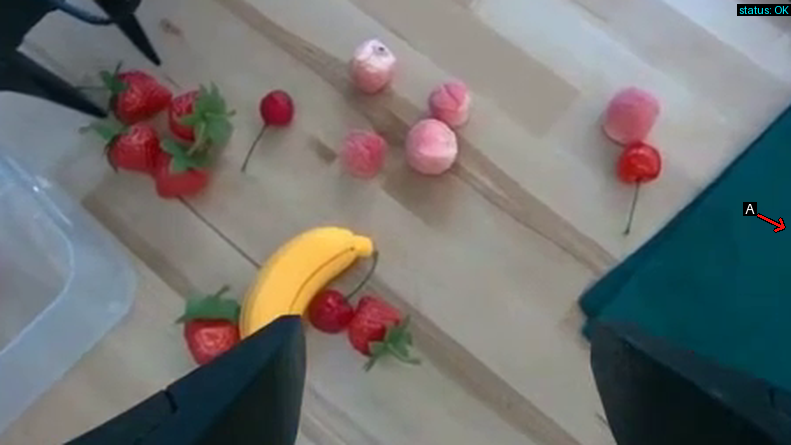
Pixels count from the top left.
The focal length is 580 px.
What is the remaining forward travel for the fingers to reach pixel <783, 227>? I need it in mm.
225 mm
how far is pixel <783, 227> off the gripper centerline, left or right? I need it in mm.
right: 210 mm
